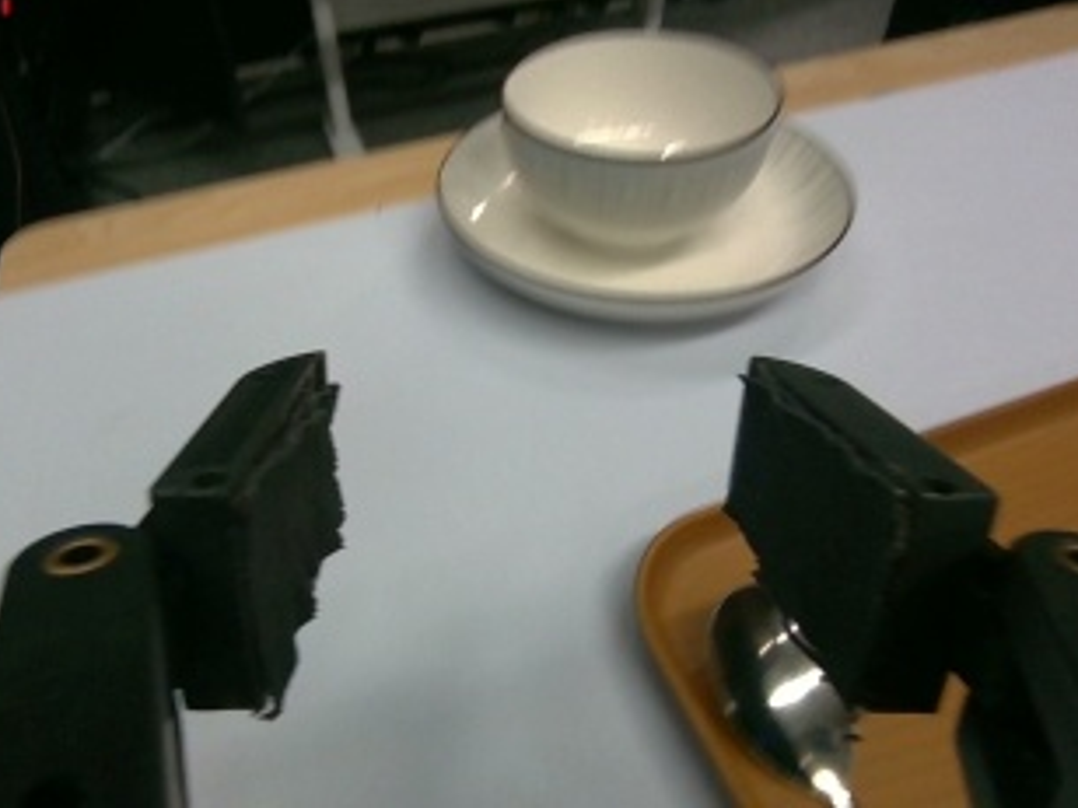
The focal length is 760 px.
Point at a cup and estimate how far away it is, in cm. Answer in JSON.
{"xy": [638, 110], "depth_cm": 35.3}
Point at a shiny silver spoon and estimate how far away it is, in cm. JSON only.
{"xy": [792, 718], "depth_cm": 18.1}
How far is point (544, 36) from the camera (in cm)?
208.4
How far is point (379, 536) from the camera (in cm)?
25.1
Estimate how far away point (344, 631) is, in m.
0.227
